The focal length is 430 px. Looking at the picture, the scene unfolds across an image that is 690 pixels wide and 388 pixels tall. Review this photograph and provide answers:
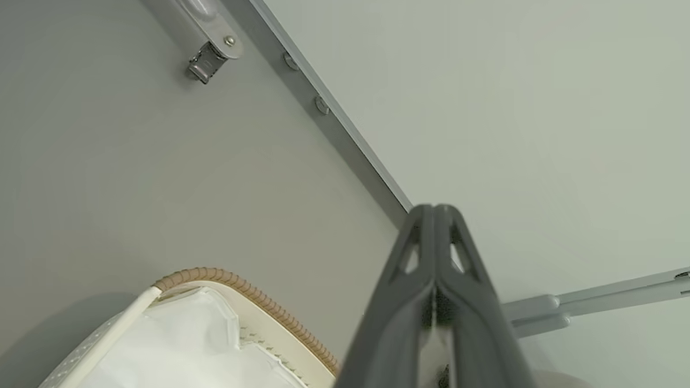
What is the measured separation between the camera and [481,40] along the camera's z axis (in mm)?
639

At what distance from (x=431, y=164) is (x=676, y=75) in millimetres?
409

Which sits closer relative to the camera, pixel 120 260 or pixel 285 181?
pixel 120 260

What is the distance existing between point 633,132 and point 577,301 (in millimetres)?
396

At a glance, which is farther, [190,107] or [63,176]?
[190,107]

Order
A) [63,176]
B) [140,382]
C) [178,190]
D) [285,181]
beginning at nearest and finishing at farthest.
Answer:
1. [140,382]
2. [63,176]
3. [178,190]
4. [285,181]

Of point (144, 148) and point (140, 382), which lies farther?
point (144, 148)

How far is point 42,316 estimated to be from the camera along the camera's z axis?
0.45 m

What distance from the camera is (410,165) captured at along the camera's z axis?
0.80m

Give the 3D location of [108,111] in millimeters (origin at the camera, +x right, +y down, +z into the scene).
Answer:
(-291, -101, 593)

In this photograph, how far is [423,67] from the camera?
697 mm

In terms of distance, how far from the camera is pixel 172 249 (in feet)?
1.89

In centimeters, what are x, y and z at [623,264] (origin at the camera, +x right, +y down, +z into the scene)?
(53.7, 13.4, 74.1)

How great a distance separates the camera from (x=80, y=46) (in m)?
0.60

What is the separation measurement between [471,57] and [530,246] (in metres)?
0.39

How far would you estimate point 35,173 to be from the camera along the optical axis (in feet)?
1.66

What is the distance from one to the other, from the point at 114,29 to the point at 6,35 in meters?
0.13

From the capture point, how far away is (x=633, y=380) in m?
0.89

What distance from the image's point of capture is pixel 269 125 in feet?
2.63

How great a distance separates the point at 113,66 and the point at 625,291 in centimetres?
95.2

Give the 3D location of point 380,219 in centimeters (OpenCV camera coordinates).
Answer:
(7.9, 5.5, 93.1)

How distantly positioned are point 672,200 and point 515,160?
0.28 metres

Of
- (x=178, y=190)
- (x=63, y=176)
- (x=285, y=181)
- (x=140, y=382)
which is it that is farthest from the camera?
(x=285, y=181)
